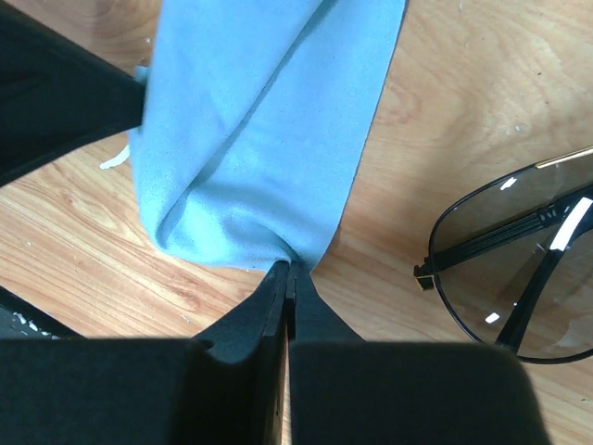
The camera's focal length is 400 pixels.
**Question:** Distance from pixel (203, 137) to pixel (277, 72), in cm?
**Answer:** 3.4 cm

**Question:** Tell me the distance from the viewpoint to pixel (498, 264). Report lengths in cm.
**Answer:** 12.5 cm

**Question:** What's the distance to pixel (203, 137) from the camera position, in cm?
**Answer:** 13.8 cm

